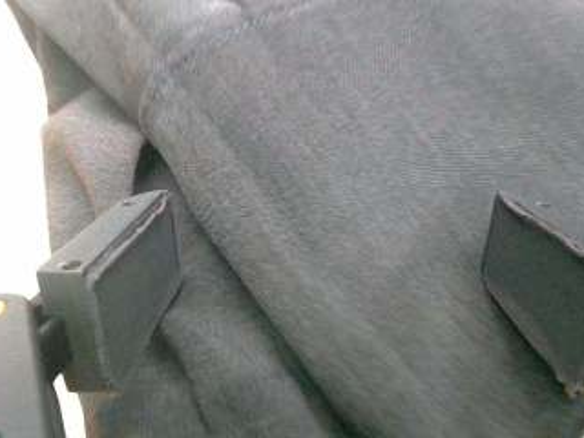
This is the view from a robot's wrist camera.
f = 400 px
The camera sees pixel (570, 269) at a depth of 0.071 m.
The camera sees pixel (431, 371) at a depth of 0.094 m.
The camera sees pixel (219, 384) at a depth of 0.092 m.
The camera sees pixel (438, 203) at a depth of 0.107 m.
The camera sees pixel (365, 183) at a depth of 0.110 m.
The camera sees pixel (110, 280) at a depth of 0.071 m.
